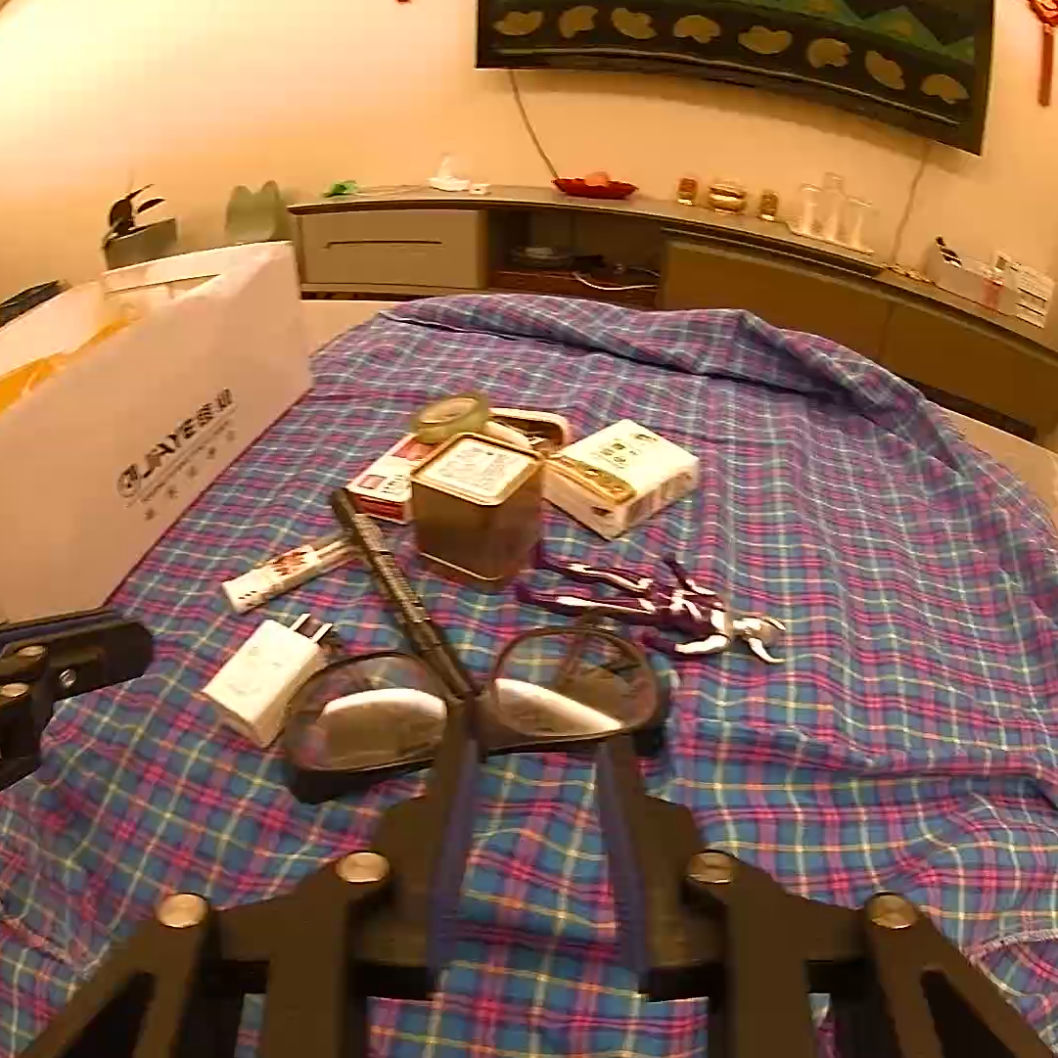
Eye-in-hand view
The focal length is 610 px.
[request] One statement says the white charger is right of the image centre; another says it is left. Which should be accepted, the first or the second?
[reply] the second
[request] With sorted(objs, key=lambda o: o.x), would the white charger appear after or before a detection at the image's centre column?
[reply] before
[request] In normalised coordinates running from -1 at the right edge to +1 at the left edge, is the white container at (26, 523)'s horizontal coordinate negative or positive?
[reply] positive
